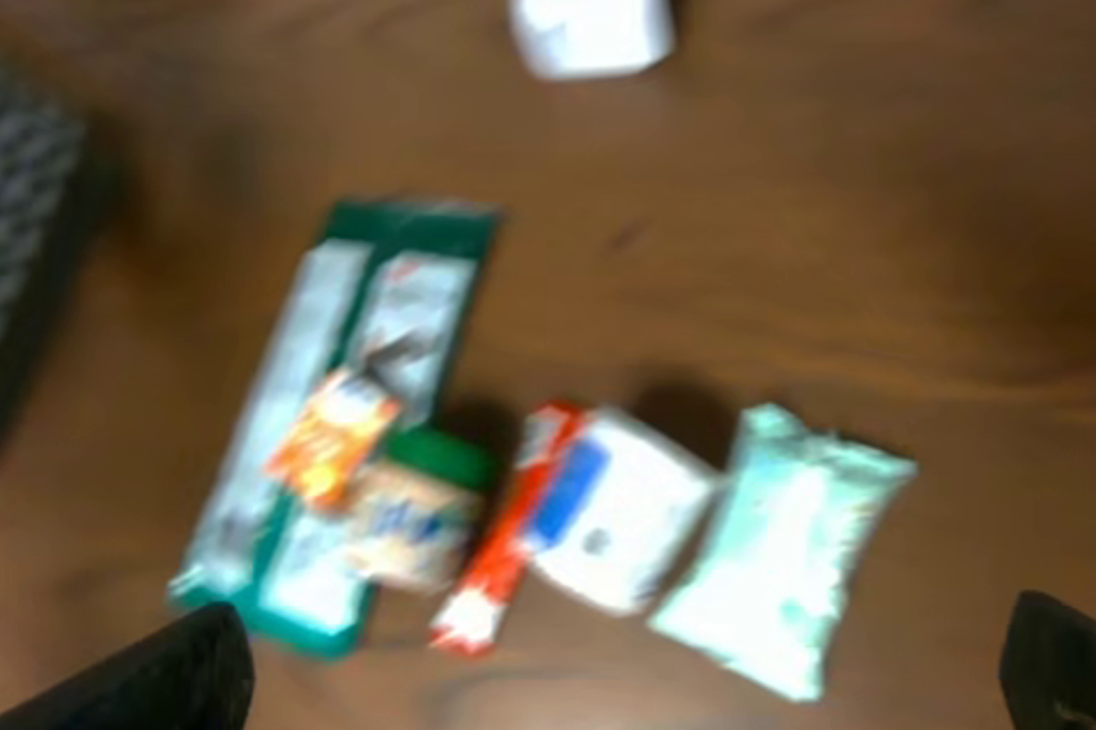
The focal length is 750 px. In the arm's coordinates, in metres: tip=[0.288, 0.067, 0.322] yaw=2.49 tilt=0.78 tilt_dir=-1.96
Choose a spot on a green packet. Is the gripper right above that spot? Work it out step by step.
Green packet: at (754, 609)
Going straight down, the gripper lands at: (764, 644)
Offset right in the image ~ -0.004 m
Offset up in the image ~ 0.017 m
Image right, in the arm's axes = (cos(yaw), sin(yaw)) = (cos(2.49), sin(2.49)) = (-0.795, 0.606)
Image up, in the arm's axes = (-sin(yaw), cos(yaw)) = (-0.606, -0.795)
Move = offset right * image right + offset up * image up = -0.004 * (-0.795, 0.606) + 0.017 * (-0.606, -0.795) = (-0.007, -0.016) m
New position = tip + move = (0.288, 0.067) + (-0.007, -0.016) = (0.281, 0.051) m
Distance to move = sqrt((-0.007)**2 + (-0.016)**2) = 0.017 m
Lined up (within 0.02 m)? 0.017 < 0.02, so yes
